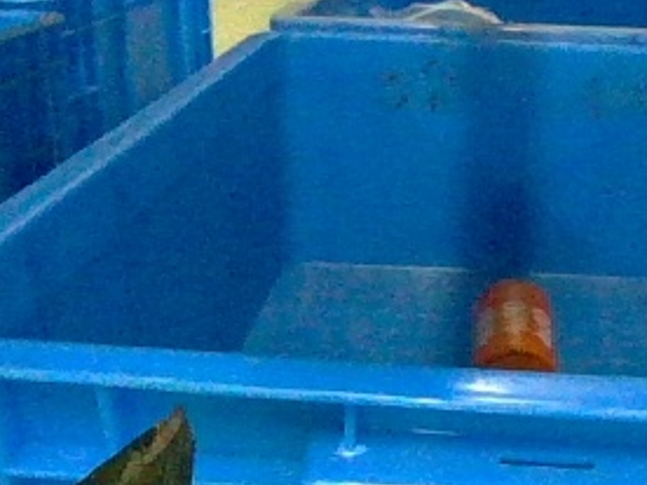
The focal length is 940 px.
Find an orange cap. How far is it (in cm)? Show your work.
Position in the image: (514, 324)
Edge pixels: (474, 325), (554, 325)
Size in pixels = 554 - 474 = 80 px
True size ≈ 4.0 cm
Distance from the camera = focal length * true size / size in pixels = 940 * 4.0 / 80 = 47.0 cm
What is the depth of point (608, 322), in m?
0.578
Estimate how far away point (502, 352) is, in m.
0.450
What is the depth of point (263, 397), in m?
0.189
